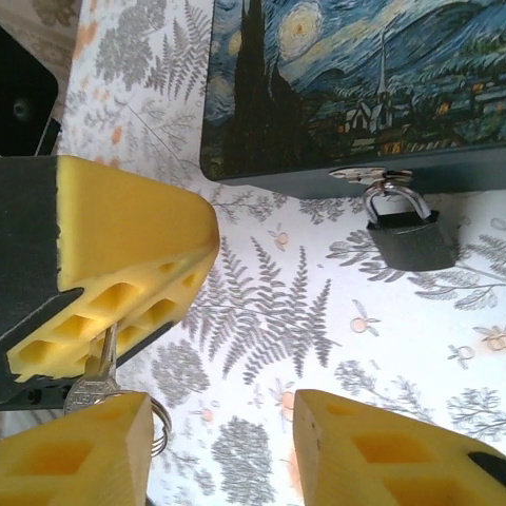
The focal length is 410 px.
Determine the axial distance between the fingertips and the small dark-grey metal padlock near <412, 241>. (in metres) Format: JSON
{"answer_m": 0.094}
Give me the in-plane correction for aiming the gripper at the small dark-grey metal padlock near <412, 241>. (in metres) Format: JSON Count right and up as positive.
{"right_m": 0.084, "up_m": 0.000}
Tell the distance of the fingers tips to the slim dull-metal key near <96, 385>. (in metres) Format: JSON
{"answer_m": 0.042}
